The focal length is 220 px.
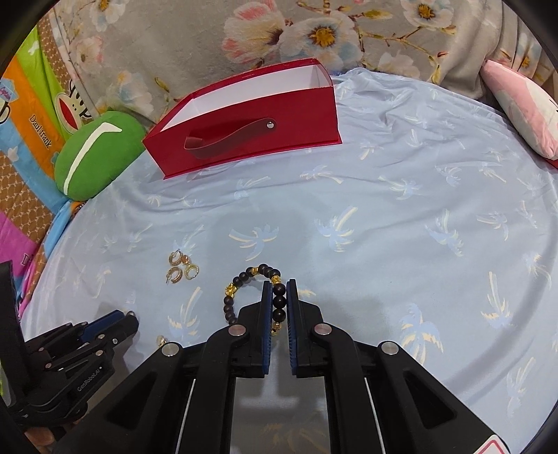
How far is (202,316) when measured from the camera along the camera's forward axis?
16.3 centimetres

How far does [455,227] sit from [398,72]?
0.54m

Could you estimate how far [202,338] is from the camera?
5.89 inches

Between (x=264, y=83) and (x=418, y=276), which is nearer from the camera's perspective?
(x=418, y=276)

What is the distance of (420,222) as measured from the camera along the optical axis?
172 millimetres

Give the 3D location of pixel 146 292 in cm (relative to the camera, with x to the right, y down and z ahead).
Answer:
(-14.2, 6.1, 19.2)

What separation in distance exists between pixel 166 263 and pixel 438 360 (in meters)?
0.26

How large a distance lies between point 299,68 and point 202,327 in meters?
0.52

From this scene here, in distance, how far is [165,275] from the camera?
20.1cm

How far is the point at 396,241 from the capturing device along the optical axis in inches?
6.58

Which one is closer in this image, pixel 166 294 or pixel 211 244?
pixel 166 294

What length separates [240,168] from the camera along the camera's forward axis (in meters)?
0.31

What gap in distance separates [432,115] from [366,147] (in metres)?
0.23

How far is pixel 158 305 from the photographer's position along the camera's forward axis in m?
0.18

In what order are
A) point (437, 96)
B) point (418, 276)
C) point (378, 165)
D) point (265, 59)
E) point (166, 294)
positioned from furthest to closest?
point (265, 59) → point (437, 96) → point (378, 165) → point (166, 294) → point (418, 276)

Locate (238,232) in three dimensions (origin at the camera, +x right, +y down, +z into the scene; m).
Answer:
(-0.043, -0.002, 0.218)

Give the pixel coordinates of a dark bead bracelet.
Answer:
(227,300)

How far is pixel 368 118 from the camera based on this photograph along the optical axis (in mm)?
339
